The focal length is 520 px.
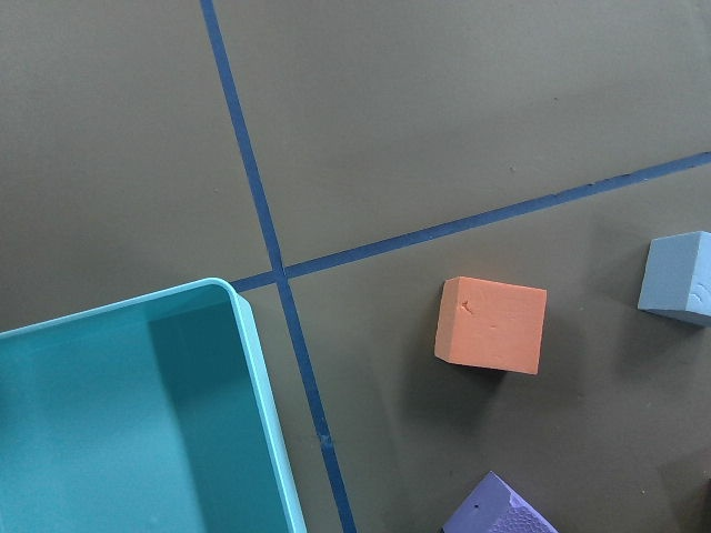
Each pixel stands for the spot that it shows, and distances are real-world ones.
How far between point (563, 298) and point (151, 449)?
34.6 cm

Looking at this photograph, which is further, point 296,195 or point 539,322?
point 296,195

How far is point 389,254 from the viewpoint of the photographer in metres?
0.417

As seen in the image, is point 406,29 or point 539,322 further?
point 406,29

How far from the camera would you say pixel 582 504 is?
1.346 feet

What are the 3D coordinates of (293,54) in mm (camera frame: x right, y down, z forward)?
(-51, -176, 424)

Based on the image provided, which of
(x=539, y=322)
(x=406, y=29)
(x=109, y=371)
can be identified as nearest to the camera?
(x=539, y=322)

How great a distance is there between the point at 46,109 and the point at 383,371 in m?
0.342

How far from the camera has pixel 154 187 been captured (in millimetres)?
412

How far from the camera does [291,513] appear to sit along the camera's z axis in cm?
31.4

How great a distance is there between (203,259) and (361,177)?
0.142 m

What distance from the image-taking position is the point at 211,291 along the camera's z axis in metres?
0.337

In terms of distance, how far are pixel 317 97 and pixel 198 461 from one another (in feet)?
0.995

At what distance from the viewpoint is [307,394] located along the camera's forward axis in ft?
1.332

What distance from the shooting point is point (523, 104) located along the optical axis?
1.412ft

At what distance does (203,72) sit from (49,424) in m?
0.301

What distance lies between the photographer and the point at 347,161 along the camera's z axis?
420mm

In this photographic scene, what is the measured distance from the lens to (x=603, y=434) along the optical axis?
1.360 feet

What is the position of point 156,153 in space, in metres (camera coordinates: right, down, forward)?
(-0.160, -0.093, 0.414)

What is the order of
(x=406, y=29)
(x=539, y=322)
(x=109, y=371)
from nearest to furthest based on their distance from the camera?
(x=539, y=322), (x=109, y=371), (x=406, y=29)

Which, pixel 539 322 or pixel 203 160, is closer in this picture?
pixel 539 322

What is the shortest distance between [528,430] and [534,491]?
0.048 m

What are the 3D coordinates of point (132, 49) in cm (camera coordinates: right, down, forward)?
(-18.1, -17.9, 41.9)
